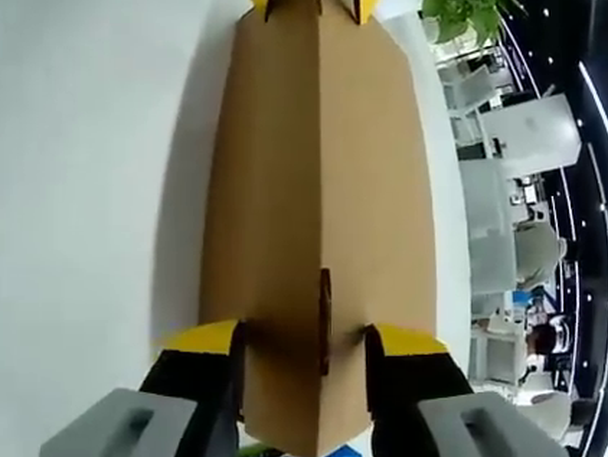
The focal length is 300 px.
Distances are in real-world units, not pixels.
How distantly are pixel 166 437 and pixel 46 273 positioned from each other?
0.12m

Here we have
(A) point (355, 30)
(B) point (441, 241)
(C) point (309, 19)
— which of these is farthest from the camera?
(B) point (441, 241)

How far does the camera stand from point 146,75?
15.8 cm

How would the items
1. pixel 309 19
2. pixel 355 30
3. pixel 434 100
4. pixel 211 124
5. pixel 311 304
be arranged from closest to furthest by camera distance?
pixel 311 304, pixel 309 19, pixel 355 30, pixel 211 124, pixel 434 100

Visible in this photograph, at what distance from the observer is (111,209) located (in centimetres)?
14.2

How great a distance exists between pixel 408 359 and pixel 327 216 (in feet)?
0.20

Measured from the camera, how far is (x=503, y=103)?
4.02m

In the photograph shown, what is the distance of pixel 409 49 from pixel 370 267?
80.3cm

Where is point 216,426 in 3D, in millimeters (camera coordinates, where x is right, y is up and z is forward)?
(-20, -49, 61)

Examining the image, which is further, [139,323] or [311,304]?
[139,323]

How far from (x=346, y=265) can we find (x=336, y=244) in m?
0.01

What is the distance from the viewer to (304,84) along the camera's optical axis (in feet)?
0.44

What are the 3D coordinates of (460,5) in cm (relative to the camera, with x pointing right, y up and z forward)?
(32.9, 43.6, 43.1)

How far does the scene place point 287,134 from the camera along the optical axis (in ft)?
0.45

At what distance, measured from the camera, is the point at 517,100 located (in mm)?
3854

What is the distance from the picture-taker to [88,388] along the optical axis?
11.6 cm

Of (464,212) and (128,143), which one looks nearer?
(128,143)

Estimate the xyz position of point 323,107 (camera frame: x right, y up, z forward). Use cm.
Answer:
(0.9, 5.3, 12.6)

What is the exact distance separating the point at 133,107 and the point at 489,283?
998 mm

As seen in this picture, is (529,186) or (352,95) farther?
(529,186)

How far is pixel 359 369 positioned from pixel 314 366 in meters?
0.03

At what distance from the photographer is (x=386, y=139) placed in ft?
0.55

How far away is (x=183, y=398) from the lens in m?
0.07
